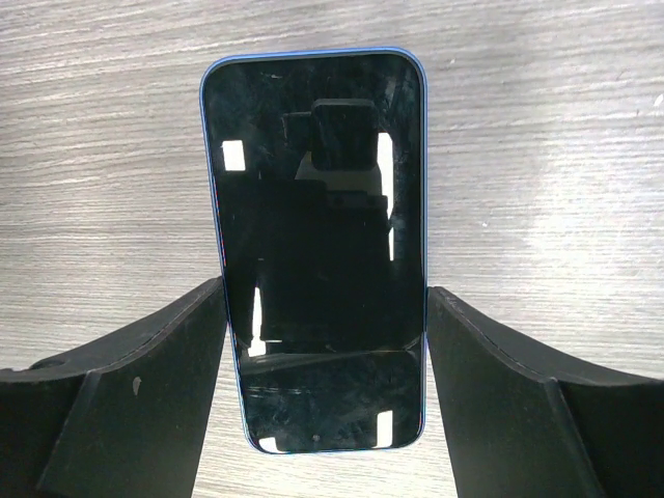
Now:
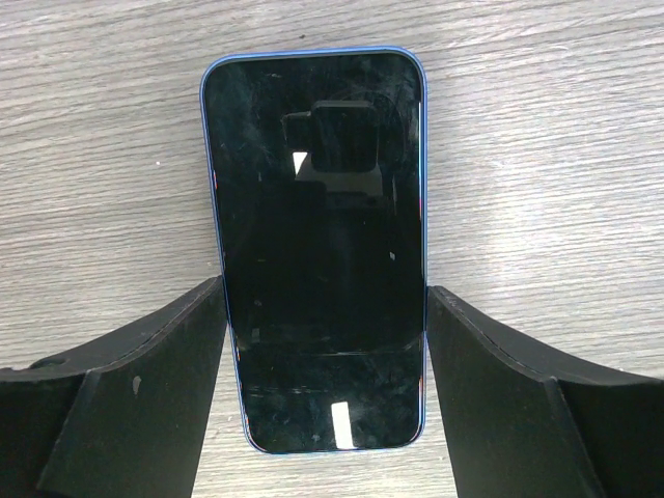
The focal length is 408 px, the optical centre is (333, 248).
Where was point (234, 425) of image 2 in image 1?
hidden
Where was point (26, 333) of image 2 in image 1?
[123, 303]
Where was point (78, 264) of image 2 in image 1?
[162, 259]
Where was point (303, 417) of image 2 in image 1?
moved
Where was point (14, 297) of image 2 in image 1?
[117, 276]
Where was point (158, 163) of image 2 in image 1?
hidden
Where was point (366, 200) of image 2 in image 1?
moved
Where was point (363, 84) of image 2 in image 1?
moved
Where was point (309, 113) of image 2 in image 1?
moved
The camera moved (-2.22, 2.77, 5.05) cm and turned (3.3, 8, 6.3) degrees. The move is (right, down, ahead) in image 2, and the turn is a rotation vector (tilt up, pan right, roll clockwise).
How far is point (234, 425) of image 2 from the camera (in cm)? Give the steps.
Match in image 1: hidden, so can't triangulate
Depth ≈ 20.0 cm
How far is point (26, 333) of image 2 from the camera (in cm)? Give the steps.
Match in image 1: (123, 303)
Lens distortion: small
Corrected for the turn = (123, 303) rotated by (-3.3, -8, -6.3) degrees = (52, 362)
Parallax in y = 362 - 333 = 29 px
Pixels from centre = 362 - 248 = 114 px
Depth = (focal length · move down - pixels from centre · move ahead) / parallax = (408 · 2.77 - 114 · 5.05) / 29 = (1130.16 - 575.7) / 29 = 554.46 / 29 = 19.1 cm
